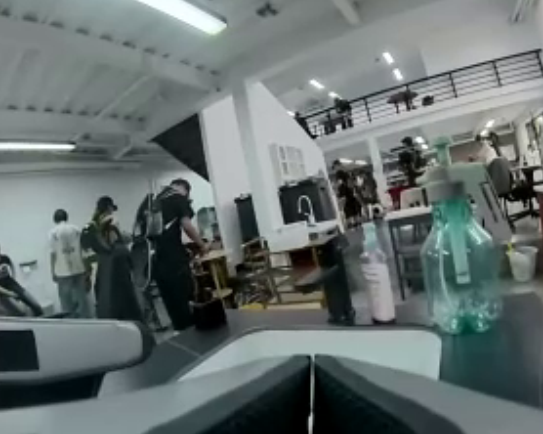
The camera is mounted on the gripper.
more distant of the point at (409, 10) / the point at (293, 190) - The point at (293, 190)
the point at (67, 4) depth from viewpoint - 1.8 m
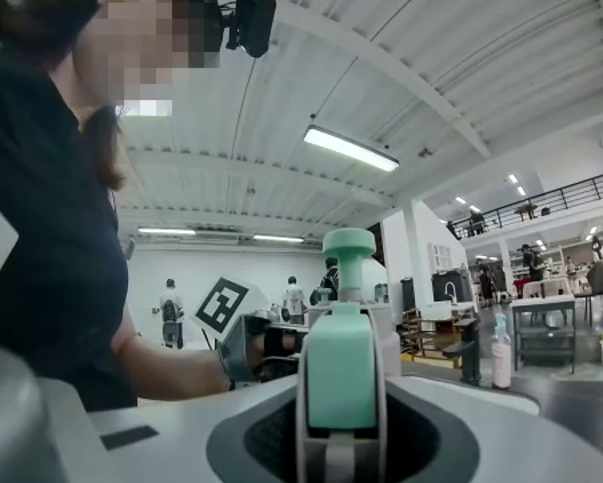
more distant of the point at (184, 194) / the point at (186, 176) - The point at (184, 194)
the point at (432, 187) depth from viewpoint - 2.7 m
